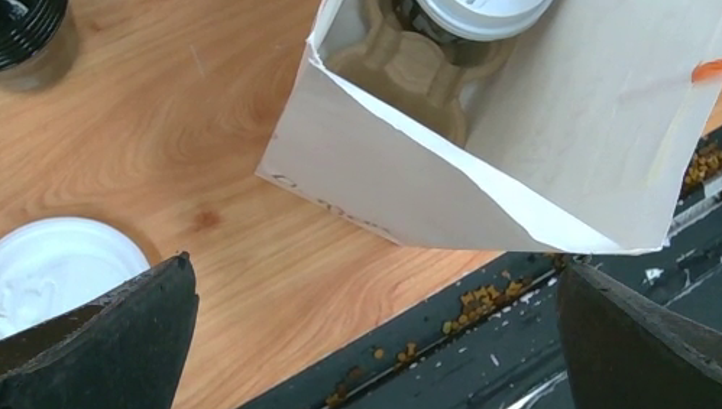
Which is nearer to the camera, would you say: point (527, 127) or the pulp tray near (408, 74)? Point (527, 127) is in front.
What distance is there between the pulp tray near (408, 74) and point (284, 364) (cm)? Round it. Straight line: 21cm.
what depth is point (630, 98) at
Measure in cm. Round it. The depth is 23cm.
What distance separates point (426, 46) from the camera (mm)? The camera is 410mm from point (426, 46).
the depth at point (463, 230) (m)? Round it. The camera is 0.22m from point (463, 230).
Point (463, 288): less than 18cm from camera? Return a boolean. false
